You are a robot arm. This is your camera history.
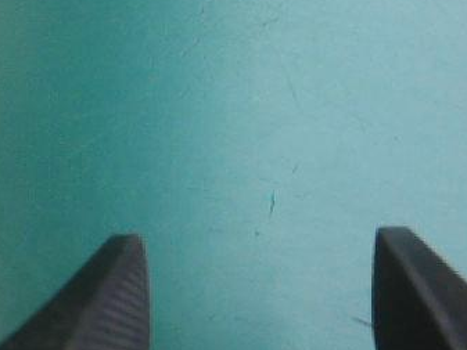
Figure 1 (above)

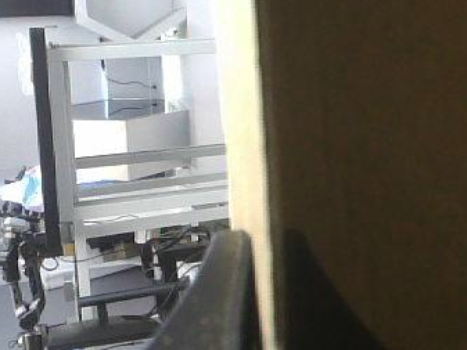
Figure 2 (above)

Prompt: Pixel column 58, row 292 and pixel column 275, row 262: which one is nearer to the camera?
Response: Pixel column 275, row 262

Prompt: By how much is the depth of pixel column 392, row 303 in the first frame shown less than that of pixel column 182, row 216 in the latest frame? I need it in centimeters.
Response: 306.3 centimetres

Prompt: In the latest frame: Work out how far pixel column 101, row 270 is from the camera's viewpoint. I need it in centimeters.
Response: 350.2 centimetres

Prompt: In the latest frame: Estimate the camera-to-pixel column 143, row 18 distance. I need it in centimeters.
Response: 597.2 centimetres

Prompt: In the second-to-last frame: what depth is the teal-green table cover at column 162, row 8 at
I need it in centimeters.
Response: 26.6 centimetres

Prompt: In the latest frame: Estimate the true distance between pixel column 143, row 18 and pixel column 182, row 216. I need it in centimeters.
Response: 326.3 centimetres

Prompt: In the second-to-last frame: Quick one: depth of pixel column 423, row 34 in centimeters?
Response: 26.9 centimetres

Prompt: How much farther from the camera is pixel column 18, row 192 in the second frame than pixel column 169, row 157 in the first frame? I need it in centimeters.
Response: 272.8 centimetres

